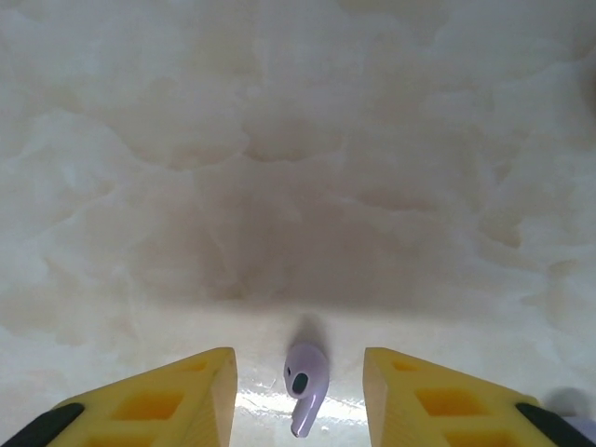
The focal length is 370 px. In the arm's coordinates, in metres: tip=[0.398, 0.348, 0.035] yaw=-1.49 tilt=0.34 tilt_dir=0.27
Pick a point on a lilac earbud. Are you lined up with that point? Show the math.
Lilac earbud: at (307, 365)
Going straight down, the gripper lands at: (304, 329)
Gap right in the image ≈ 0.002 m
Gap up in the image ≈ -0.006 m
Image right, in the arm's axes = (cos(yaw), sin(yaw)) = (cos(-1.49), sin(-1.49)) = (0.081, -0.997)
Image up, in the arm's axes = (-sin(yaw), cos(yaw)) = (0.997, 0.081)
Move = gap right · image right + gap up · image up = 0.002 · (0.081, -0.997) + (-0.006) · (0.997, 0.081) = (-0.006, -0.002) m
Goal = tip + move = (0.398, 0.348) + (-0.006, -0.002) = (0.392, 0.346) m
Distance to move = √((-0.006)² + (-0.002)²) = 0.006 m
Lined up (within 0.02 m)? 0.006 < 0.02, so yes
